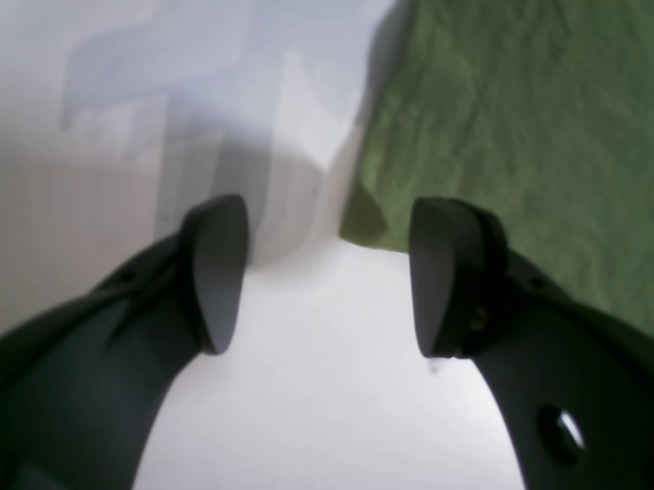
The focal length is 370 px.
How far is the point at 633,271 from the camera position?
0.172m

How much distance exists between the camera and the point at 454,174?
0.470 ft

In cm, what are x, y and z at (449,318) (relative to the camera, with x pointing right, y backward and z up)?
(2.8, -8.3, -1.7)

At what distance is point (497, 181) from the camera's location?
0.150 meters

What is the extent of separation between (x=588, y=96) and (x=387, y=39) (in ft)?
0.335

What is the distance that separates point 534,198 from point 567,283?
4.0cm

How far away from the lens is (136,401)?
2.92 inches

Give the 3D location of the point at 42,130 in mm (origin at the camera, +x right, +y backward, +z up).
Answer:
(-78, -103, 32)

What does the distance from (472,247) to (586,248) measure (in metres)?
0.121

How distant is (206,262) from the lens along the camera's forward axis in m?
0.084

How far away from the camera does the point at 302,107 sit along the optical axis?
12.3 centimetres

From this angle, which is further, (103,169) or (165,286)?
(103,169)

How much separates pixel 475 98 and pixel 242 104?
0.091 meters

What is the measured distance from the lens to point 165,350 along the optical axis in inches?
3.21

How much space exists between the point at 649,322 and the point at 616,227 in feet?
0.164

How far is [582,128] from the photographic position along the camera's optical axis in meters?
0.164

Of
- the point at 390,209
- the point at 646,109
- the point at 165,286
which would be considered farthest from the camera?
the point at 646,109

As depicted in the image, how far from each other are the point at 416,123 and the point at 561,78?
7.8cm

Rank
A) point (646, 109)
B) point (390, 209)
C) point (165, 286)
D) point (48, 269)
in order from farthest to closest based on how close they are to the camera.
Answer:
1. point (646, 109)
2. point (390, 209)
3. point (48, 269)
4. point (165, 286)

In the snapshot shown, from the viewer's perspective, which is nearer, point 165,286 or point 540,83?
point 165,286

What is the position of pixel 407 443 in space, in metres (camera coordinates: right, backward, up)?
(0.029, -0.130, -0.071)

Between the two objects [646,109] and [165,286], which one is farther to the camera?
[646,109]

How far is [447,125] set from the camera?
0.142m
